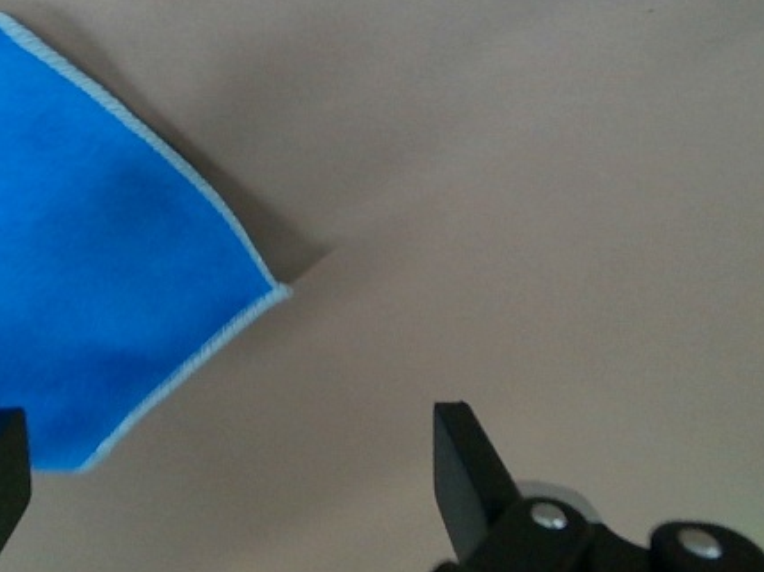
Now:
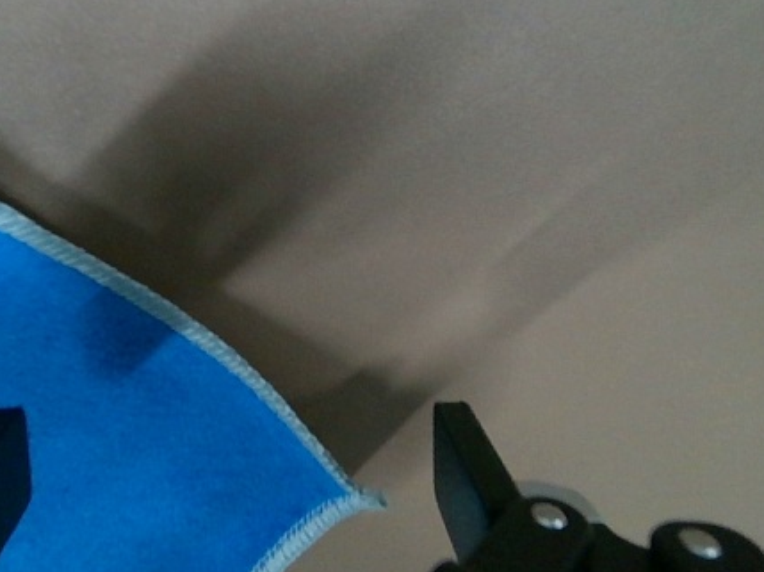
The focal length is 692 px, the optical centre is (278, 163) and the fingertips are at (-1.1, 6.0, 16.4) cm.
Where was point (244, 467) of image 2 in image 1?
[217, 274]
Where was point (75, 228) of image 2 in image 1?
[150, 120]
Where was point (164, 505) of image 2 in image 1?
[168, 290]
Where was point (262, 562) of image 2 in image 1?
[219, 332]
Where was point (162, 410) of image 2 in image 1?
[177, 232]
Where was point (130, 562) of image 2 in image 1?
[144, 323]
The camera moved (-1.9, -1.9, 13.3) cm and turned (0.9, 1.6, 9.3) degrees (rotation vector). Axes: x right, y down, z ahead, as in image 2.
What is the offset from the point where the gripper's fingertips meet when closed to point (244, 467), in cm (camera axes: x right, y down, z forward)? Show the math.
In image 1: (217, 274)
Lens distortion: small
Corrected for the turn = (217, 274) rotated by (-0.9, -1.6, -9.3) degrees = (217, 295)
Disparity in y = 295 - 467 = -172 px
Pixels from centre = 295 - 163 = 132 px
Depth = (focal length * move down - pixels from centre * move ahead) / disparity = (692 * (-1.9) - 132 * 13.3) / (-172) = (-1314.8 - 1755.6) / (-172) = -3070.4 / (-172) = 17.9 cm
Right of the camera = (x - centre x) * depth / focal length = (244 - 278) * 17.9 / 692 = -0.9 cm
Down from the camera = (y - centre y) * depth / focal length = (467 - 163) * 17.9 / 692 = 7.9 cm
From the fingertips = (right, down, depth) - fingertips = (-0.9, 7.9, 17.9) - (-1.1, 6.0, 16.4) = (0.2, 1.9, 1.5) cm
Is that point where the fingertips would close? no
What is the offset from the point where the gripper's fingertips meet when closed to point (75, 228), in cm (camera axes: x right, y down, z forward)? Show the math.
In image 1: (150, 120)
Lens distortion: small
Corrected for the turn = (150, 120) rotated by (-0.9, -1.6, -9.3) degrees = (126, 154)
Disparity in y = 154 - 228 = -74 px
Pixels from centre = 154 - 163 = -9 px
Depth = (focal length * move down - pixels from centre * move ahead) / disparity = (692 * (-1.9) - (-9) * 13.3) / (-74) = (-1314.8 - (-119.7)) / (-74) = -1195.1 / (-74) = 16.1 cm
Right of the camera = (x - centre x) * depth / focal length = (75 - 278) * 16.1 / 692 = -4.7 cm
Down from the camera = (y - centre y) * depth / focal length = (228 - 163) * 16.1 / 692 = 1.5 cm
From the fingertips = (right, down, depth) - fingertips = (-4.7, 1.5, 16.1) - (-1.1, 6.0, 16.4) = (-3.6, -4.5, -0.3) cm
Is that point where the fingertips would close? no
